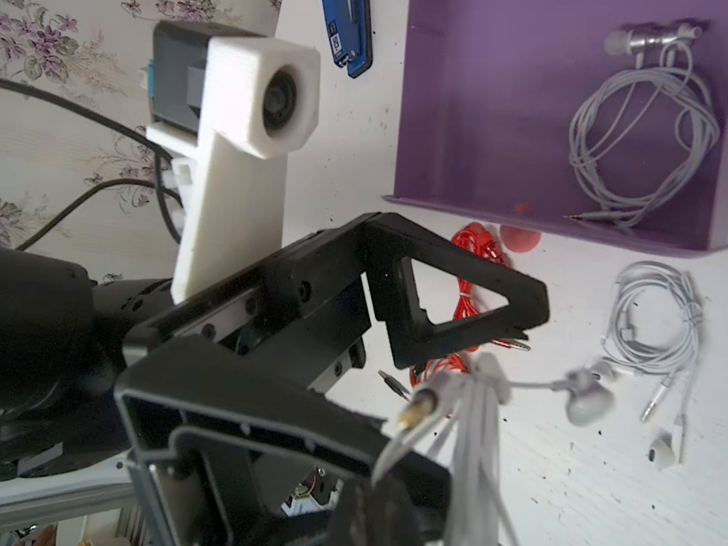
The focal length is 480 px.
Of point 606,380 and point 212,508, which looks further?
point 606,380

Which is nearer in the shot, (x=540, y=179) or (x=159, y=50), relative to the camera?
(x=159, y=50)

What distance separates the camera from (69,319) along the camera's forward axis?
0.186 metres

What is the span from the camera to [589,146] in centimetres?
27.5

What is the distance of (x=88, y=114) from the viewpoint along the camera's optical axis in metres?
0.632

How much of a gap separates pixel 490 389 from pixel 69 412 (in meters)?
0.193

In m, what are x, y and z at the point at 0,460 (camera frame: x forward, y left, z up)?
(0.204, 0.151, -0.072)

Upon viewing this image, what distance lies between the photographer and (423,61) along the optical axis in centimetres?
32.5

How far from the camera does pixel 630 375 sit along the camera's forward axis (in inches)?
12.24

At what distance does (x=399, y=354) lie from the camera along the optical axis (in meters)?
0.211

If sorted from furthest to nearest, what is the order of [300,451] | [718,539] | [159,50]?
[718,539] → [159,50] → [300,451]

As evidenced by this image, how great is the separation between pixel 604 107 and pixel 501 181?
74mm

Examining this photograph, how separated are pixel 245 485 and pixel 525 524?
295 millimetres

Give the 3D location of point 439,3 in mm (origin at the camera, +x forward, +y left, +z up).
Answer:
(318, -52, 175)

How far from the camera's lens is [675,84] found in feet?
0.759

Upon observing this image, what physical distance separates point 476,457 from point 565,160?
0.230 meters

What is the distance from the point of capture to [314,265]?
0.589 feet

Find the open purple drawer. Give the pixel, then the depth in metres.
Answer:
(489,29), 0.314 metres
